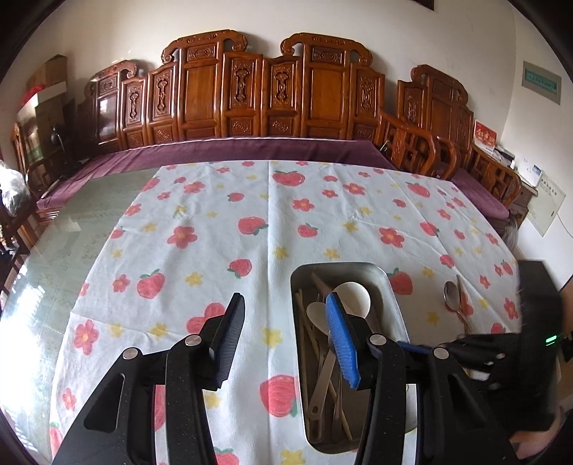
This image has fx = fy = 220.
**Question:** camera-to-point at 237,231 minus camera-to-grey metal tray @ 386,285 in inches?
**Answer:** 5.0 in

**Question:** Determine the distance from the metal spoon @ 452,294 to the grey metal tray @ 386,285. Give it in inches.
**Answer:** 6.2 in

**Question:** Distance of the metal spoon @ 452,294 from the lens in inches?
**Answer:** 11.0 in

**Question:** Can you tell me which is farther away, the point at 378,340 or the white spoon @ 353,293?
**Answer:** the white spoon @ 353,293

**Question:** Is the point at 137,300 more than 6 in from where the picture was taken? (yes/no)
**Answer:** yes

**Question:** What is the distance between the camera and the point at 392,239 in inches?
**Answer:** 15.0 in

